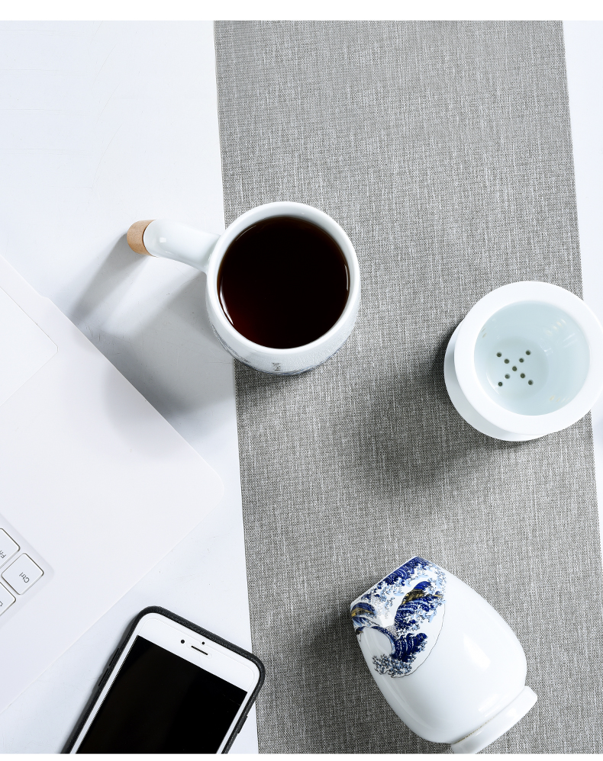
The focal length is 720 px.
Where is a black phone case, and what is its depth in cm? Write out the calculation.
Location: (192, 629)
Opposite edges: (95, 687), (258, 658)
Apparent size = √((258 - 95)² + (687 - 658)²) = 166 px
True size ≈ 9.0 cm
Distance from the camera = focal length · true size / apparent size = 720 · 9.0 / 166 = 39.0 cm
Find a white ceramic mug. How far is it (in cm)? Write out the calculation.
Location: (210, 263)
Opposite edges: (137, 222), (347, 336)
Apparent size = √((347 - 137)² + (336 - 222)²) = 239 px
True size ≈ 10.8 cm
Distance from the camera = focal length · true size / apparent size = 720 · 10.8 / 239 = 32.5 cm
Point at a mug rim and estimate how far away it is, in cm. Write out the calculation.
Location: (266, 214)
Opposite edges: (225, 330), (332, 219)
Apparent size = √((332 - 225)² + (330 - 219)²) = 154 px
True size ≈ 6.9 cm
Distance from the camera = focal length · true size / apparent size = 720 · 6.9 / 154 = 32.3 cm
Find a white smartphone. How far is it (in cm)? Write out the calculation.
Location: (169, 691)
Opposite edges: (63, 749), (259, 659)
Apparent size = √((259 - 63)² + (749 - 659)²) = 216 px
True size ≈ 11.7 cm
Distance from the camera = focal length · true size / apparent size = 720 · 11.7 / 216 = 39.0 cm
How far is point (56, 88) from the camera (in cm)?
40.2
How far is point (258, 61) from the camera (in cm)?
40.0
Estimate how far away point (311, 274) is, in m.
0.343
